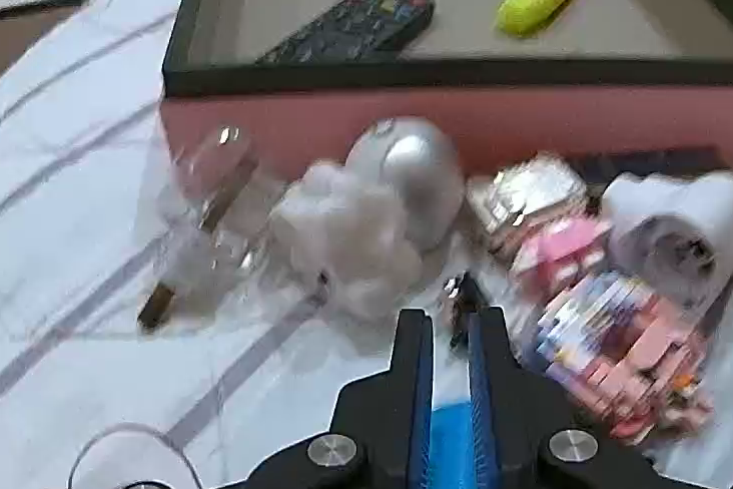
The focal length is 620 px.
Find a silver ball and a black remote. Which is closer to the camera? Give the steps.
Silver ball: at (410, 157), depth ≈ 20.4 cm
Black remote: at (377, 17), depth ≈ 30.8 cm
Comparison: 20.4 < 30.8
Closer: silver ball
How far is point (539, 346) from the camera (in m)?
0.18
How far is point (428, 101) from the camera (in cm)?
22.3
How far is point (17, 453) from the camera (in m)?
0.14
